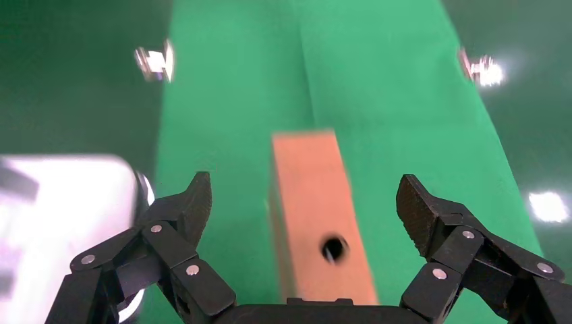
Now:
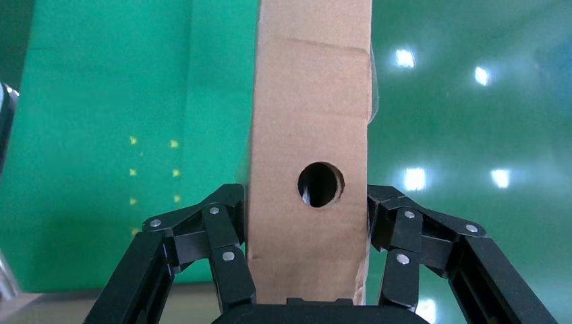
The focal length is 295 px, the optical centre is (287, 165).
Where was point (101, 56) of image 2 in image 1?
[220, 121]
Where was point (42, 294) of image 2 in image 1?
out of view
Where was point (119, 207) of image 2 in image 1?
[259, 291]
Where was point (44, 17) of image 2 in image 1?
[167, 96]
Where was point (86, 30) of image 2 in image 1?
[204, 99]
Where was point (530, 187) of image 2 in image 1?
out of view
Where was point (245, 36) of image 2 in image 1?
[361, 69]
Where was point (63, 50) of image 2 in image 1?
[185, 123]
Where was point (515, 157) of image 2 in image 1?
out of view
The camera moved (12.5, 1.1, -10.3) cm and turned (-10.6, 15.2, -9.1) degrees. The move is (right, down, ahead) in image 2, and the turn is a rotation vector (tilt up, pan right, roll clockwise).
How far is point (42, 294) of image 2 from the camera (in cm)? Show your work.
In image 1: out of view, so can't triangulate
Depth by eye ≈ 46.3 cm
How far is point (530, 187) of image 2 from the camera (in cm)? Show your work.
In image 1: out of view, so can't triangulate
Depth by eye ≈ 78.4 cm
